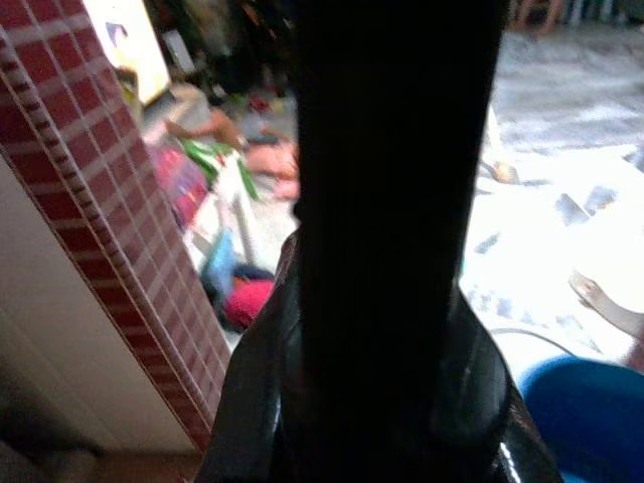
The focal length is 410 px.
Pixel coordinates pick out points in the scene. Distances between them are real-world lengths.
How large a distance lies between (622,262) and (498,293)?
32.2 centimetres

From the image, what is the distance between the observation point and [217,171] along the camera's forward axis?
3.426 feet

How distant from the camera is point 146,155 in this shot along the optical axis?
2.120 ft

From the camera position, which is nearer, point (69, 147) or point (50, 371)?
point (69, 147)

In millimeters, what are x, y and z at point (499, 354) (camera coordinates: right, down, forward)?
(29, 19, 68)

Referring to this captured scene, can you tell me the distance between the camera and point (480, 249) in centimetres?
122.4

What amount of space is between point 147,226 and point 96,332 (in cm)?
19.2

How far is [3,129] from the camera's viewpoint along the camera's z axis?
44.7 centimetres

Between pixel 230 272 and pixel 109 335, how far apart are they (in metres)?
0.560

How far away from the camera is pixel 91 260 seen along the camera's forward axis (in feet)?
1.812

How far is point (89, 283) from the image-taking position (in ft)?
1.903

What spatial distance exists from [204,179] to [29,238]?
476mm

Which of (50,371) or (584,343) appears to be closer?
(50,371)

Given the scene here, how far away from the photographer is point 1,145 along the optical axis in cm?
45.9

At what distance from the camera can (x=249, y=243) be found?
1.232m

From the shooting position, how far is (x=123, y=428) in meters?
0.825

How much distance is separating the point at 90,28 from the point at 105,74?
0.186ft

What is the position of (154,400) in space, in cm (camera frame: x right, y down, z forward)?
(-31.2, 29.6, 74.5)

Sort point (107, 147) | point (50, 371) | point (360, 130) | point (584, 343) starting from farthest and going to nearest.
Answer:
point (584, 343), point (50, 371), point (107, 147), point (360, 130)

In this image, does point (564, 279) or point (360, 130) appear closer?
point (360, 130)

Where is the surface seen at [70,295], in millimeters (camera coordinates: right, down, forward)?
(-377, 83, 602)

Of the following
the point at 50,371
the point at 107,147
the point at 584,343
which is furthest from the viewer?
the point at 584,343

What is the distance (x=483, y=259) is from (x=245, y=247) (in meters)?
0.710
